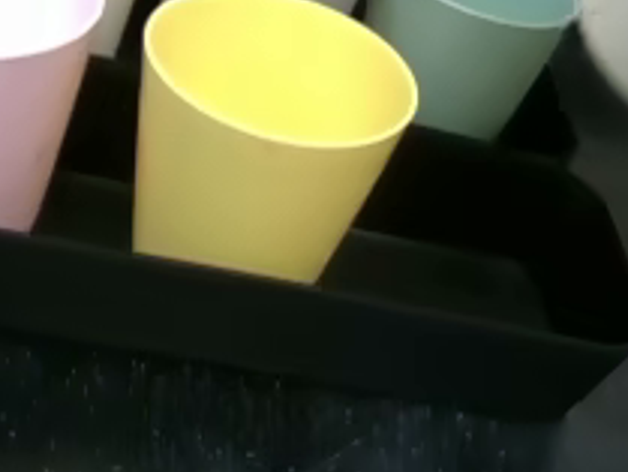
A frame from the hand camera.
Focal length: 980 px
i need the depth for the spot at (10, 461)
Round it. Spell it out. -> Twenty-eight centimetres.
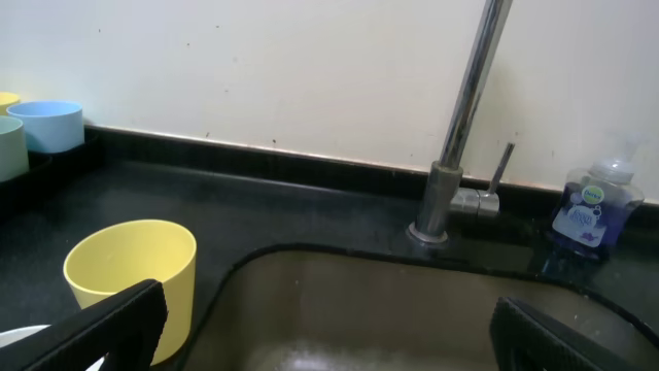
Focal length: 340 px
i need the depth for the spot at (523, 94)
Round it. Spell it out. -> Thirty-eight centimetres.
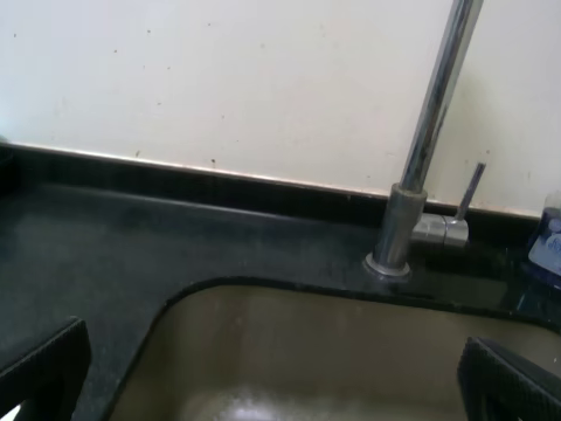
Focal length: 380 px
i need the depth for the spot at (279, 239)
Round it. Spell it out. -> Thirty-nine centimetres.
